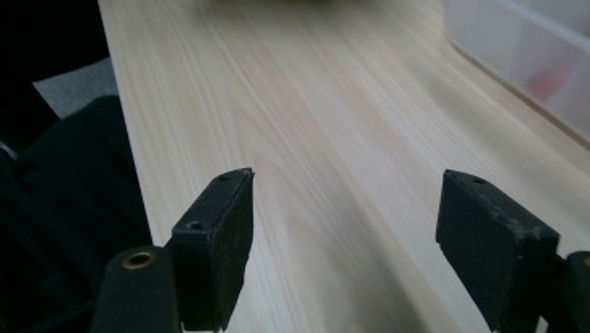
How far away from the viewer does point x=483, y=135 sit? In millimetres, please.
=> 161
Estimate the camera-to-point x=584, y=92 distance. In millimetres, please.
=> 126
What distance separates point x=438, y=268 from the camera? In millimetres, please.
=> 138
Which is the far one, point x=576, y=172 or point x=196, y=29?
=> point x=196, y=29
